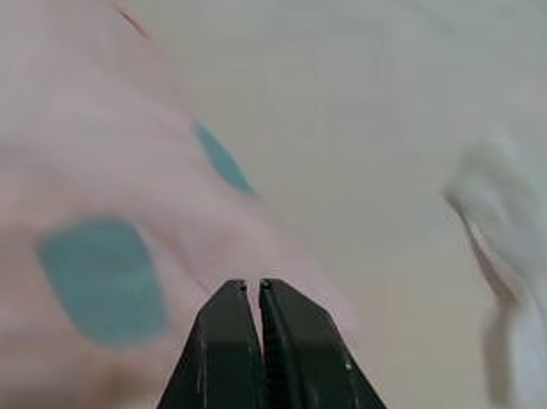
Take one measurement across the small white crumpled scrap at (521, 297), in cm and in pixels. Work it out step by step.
True size ≈ 11.9 cm
Endpoints: (487, 144), (546, 405)
Apparent size = √((546 − 487)² + (405 − 144)²) = 268 px
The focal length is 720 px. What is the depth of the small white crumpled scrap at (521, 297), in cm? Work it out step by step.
Distance = focal length × true size ÷ apparent size = 720 × 11.9 ÷ 268 = 32.0 cm
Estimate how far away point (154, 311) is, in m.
0.206
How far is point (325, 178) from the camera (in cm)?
32.8
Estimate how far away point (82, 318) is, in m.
0.205
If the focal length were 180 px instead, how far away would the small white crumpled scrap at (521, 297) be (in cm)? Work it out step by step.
Distance = focal length × true size ÷ apparent size = 180 × 11.9 ÷ 268 = 8.0 cm
